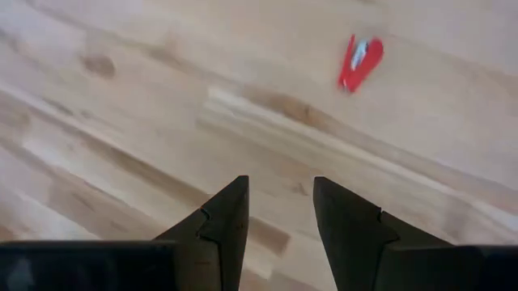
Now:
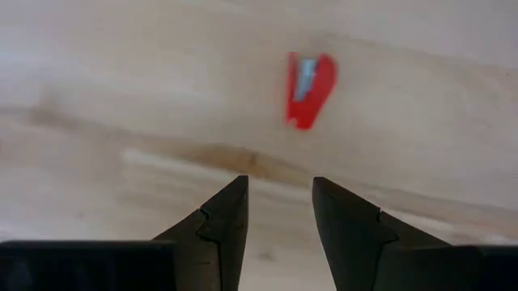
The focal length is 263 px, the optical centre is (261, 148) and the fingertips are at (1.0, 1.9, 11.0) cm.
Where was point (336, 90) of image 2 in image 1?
[379, 66]
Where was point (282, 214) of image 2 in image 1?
[320, 157]
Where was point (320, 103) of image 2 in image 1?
[366, 74]
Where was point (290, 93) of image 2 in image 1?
[345, 63]
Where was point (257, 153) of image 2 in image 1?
[310, 106]
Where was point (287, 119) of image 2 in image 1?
[339, 83]
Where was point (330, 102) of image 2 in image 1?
[374, 75]
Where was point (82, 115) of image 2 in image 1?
[189, 57]
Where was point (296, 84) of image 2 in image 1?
[352, 57]
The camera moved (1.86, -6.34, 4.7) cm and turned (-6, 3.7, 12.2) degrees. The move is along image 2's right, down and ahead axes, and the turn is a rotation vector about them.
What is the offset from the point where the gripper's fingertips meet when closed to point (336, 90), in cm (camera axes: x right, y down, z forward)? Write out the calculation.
Match in image 1: (379, 66)
Lens distortion: small
Without the rotation = (379, 66) rotated by (6, -3.7, -12.2) degrees = (341, 15)
Parallax in y = 15 - 90 = -75 px
Pixels from centre = 15 - 148 = -133 px
Depth = (focal length × move down - pixels from centre × move ahead) / parallax = (263 × (-6.34) - (-133) × 4.7) / (-75) = (-1667.42 - (-625.1)) / (-75) = -1042.32 / (-75) = 13.9 cm
Right of the camera = (x - centre x) × depth / focal length = (336 - 261) × 13.9 / 263 = 4.0 cm
Down from the camera = (y - centre y) × depth / focal length = (90 - 148) × 13.9 / 263 = -3.1 cm
Offset = (right, down, depth) - fingertips = (4.0, -3.1, 13.9) - (1.0, 1.9, 11.0) = (3.0, -5.0, 2.9) cm
Would the fingertips close on that exact spot? no
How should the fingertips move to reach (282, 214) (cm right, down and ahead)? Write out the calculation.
Match in image 1: (320, 157)
Lens distortion: small
Without the rotation = (320, 157) rotated by (6, -3.7, -12.2) degrees = (300, 119)
Parallax in y = 119 - 214 = -95 px
Pixels from centre = 119 - 148 = -29 px
Depth = (focal length × move down - pixels from centre × move ahead) / parallax = (263 × (-6.34) - (-29) × 4.7) / (-95) = (-1667.42 - (-136.3)) / (-95) = -1531.12 / (-95) = 16.1 cm
Right of the camera = (x - centre x) × depth / focal length = (282 - 261) × 16.1 / 263 = 1.3 cm
Down from the camera = (y - centre y) × depth / focal length = (214 - 148) × 16.1 / 263 = 4.0 cm
Offset = (right, down, depth) - fingertips = (1.3, 4.0, 16.1) - (1.0, 1.9, 11.0) = (0.3, 2.1, 5.1) cm
Would the fingertips close on that exact spot? no
